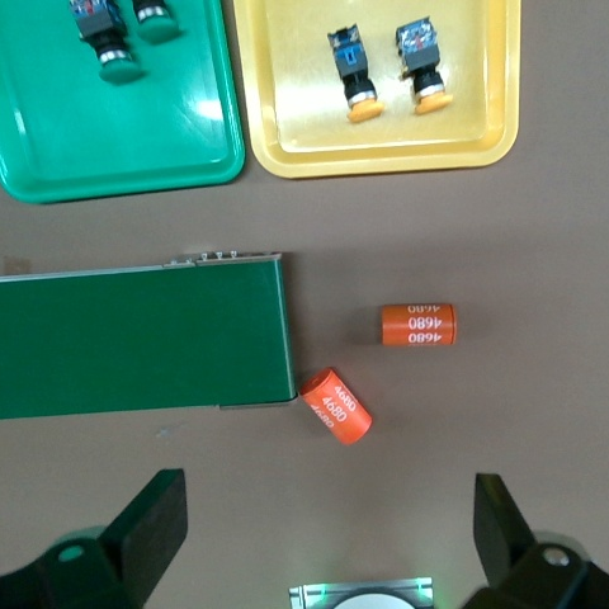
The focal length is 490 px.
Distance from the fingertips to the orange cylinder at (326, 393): 389mm.
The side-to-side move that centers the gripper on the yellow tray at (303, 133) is 52mm to the left.
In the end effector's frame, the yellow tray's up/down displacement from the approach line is 198mm up.
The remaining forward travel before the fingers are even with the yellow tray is 371mm.
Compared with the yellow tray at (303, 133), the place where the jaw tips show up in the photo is lower.
